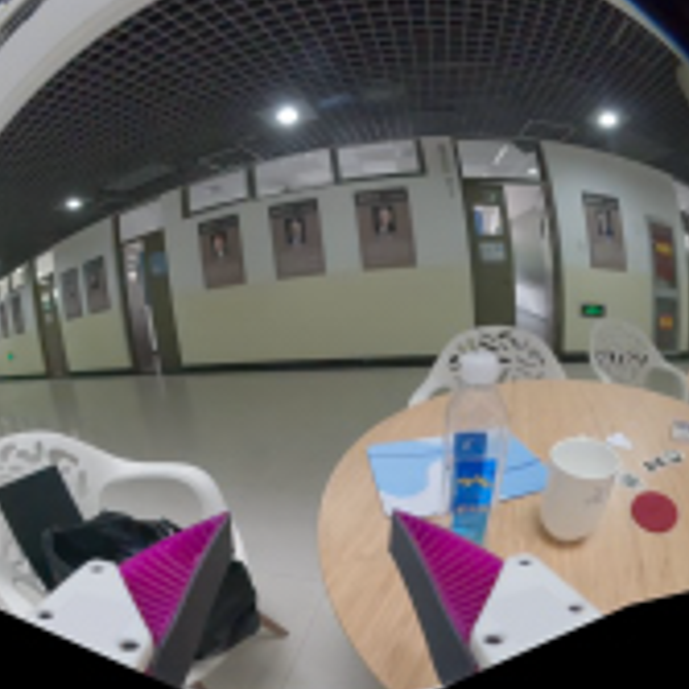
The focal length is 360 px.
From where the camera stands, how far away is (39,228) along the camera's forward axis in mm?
3285

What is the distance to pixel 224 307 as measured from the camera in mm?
4363

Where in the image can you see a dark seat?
(55, 513)

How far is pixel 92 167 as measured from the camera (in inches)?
95.77

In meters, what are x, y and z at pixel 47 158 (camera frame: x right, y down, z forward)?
(-2.345, -1.651, 1.847)

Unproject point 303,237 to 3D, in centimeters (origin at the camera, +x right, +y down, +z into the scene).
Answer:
(-45.0, -123.8, 400.3)

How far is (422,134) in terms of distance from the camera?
3.313 m

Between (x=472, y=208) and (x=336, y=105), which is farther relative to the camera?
(x=472, y=208)

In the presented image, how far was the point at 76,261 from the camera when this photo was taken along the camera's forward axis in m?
4.430

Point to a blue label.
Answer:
(476, 472)

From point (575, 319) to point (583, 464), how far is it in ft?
13.411

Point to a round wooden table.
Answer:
(385, 542)

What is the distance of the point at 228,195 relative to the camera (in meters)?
4.027

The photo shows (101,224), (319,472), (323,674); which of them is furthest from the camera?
(101,224)

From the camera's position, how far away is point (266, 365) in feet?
14.478

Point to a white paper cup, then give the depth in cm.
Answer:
[579,488], 27.9 cm

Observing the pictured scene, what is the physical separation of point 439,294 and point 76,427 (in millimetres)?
4176

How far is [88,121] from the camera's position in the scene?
1678mm

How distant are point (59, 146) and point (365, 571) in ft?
10.566

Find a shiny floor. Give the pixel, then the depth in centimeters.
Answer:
[179,439], 265.1 centimeters

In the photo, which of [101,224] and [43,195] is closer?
[43,195]

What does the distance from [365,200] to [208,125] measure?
188.9 centimetres
